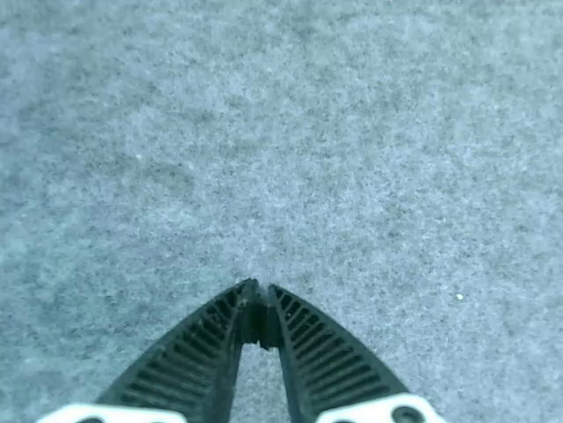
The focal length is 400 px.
The depth of the spot at pixel x=485, y=254 is 15 cm.
The camera is separated from the spot at pixel x=364, y=290 by 14 cm.
Looking through the camera, the spot at pixel x=105, y=28 is about 15 cm away.
Measured from the camera, the spot at pixel x=251, y=46 is 16 cm away.
The distance from the camera to the spot at pixel x=281, y=110 is 16 cm.
The spot at pixel x=438, y=180 has a depth from the camera of 16 cm.
The spot at pixel x=206, y=123 is at a depth of 15 cm.
